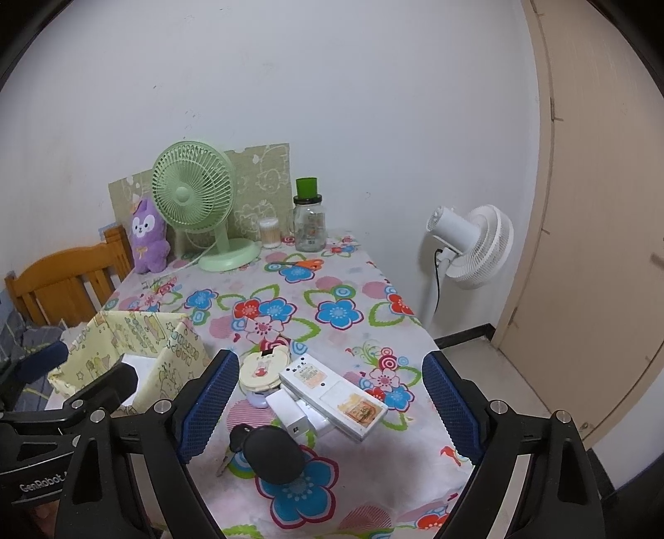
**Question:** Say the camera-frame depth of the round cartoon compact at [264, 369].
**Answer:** It's 0.307 m away.

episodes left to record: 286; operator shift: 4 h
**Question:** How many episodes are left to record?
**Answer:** There are 286 episodes left to record.

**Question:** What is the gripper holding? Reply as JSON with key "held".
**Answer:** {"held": null}

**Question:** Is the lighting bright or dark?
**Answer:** fairly bright

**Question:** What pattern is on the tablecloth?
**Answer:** colourful flowers

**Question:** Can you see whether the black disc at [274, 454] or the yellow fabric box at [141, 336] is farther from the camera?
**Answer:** The yellow fabric box is farther.

